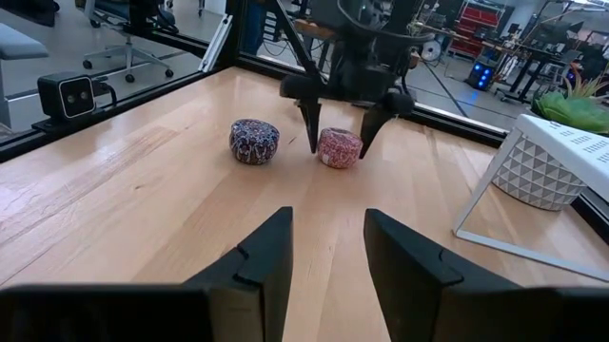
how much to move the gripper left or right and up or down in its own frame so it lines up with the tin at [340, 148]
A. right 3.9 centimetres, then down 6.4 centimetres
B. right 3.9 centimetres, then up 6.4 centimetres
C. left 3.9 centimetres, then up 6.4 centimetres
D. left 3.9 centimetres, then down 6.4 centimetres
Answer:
A
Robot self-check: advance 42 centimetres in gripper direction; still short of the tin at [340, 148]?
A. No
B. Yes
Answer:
A
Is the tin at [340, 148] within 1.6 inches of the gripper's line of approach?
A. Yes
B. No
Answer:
B
